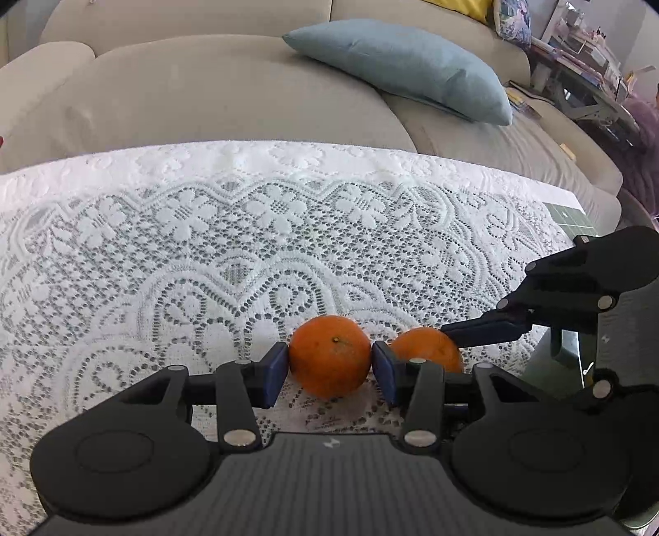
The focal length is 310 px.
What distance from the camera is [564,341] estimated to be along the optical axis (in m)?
0.118

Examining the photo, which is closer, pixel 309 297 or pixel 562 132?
pixel 309 297

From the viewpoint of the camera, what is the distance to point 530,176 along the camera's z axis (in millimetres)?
490

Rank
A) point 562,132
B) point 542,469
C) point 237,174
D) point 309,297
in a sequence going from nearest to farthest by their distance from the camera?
point 542,469, point 309,297, point 237,174, point 562,132

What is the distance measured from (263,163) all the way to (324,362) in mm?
211

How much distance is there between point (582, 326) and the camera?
101mm

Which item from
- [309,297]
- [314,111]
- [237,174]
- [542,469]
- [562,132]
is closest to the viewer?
[542,469]

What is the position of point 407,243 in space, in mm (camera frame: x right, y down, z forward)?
(64, -27, 254)

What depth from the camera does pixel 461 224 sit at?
0.959 ft

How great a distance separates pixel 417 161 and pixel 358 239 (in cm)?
17.7

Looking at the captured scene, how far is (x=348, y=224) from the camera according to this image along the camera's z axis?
0.251 meters

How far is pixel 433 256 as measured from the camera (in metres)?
0.252

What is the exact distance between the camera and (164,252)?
194mm

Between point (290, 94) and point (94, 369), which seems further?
point (290, 94)

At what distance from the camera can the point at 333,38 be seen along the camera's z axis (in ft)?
1.412

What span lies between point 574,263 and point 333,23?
592mm

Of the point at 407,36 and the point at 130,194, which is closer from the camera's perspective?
the point at 130,194

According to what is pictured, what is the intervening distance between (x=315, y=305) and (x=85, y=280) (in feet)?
0.544

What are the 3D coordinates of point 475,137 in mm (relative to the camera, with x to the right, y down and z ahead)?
(265, -253, 480)

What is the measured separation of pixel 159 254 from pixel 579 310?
24.7 centimetres

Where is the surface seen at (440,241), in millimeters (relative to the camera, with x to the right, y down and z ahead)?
(99, -31, 265)

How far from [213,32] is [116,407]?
0.995m

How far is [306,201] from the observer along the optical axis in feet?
0.846
